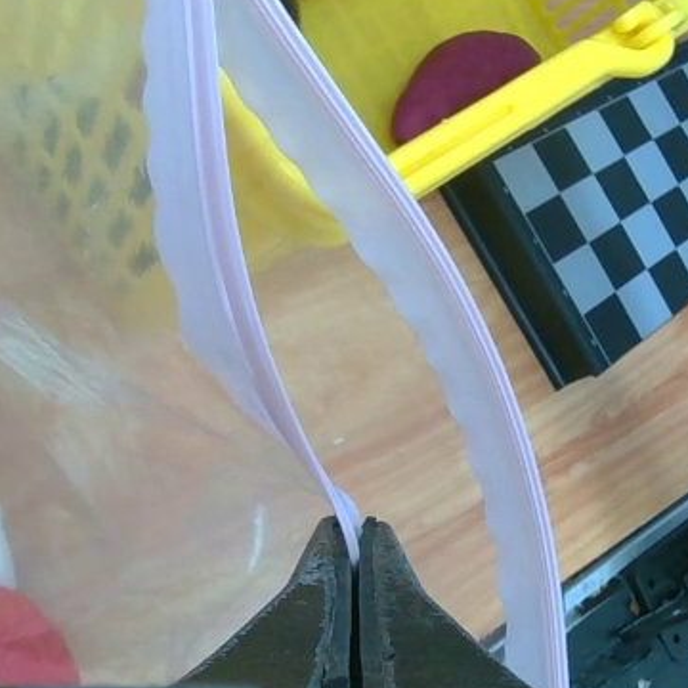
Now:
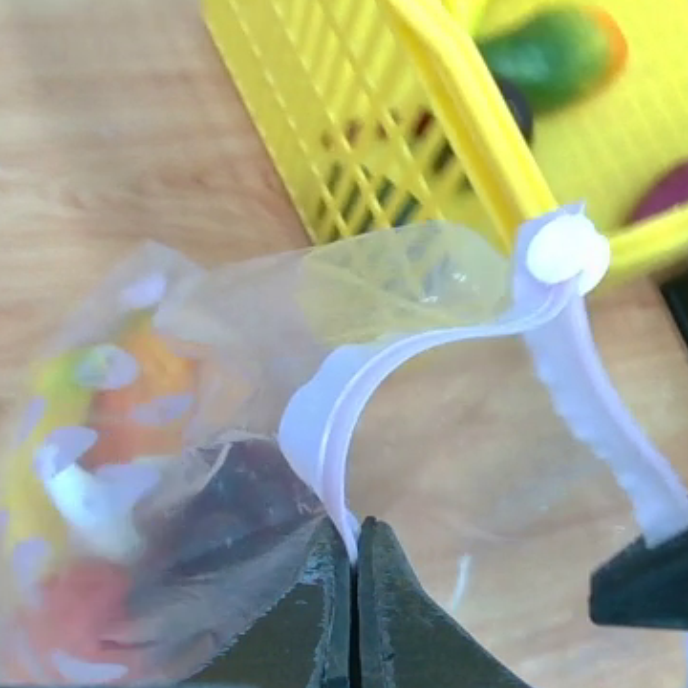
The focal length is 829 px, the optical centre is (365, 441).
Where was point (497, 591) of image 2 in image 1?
[298, 543]
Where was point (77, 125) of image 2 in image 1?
out of view
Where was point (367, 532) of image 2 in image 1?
on the gripper
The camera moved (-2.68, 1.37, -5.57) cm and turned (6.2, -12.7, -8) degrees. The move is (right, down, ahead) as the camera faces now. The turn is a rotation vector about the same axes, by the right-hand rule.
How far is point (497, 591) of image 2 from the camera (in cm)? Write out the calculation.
Match in image 1: (298, 543)
Lens distortion: small
Without the rotation = (298, 543) rotated by (-6.2, 12.7, 8) degrees = (462, 639)
Disparity in y = 639 - 591 = 48 px
Pixels from centre = 639 - 441 = 198 px
Depth = (focal length * move down - pixels from centre * move ahead) / disparity = (829 * 1.37 - 198 * (-5.57)) / 48 = (1135.73 - (-1102.86)) / 48 = 2238.59 / 48 = 46.6 cm
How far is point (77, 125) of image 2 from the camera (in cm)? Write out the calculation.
Match in image 1: out of view, so can't triangulate
Depth ≈ 46.6 cm
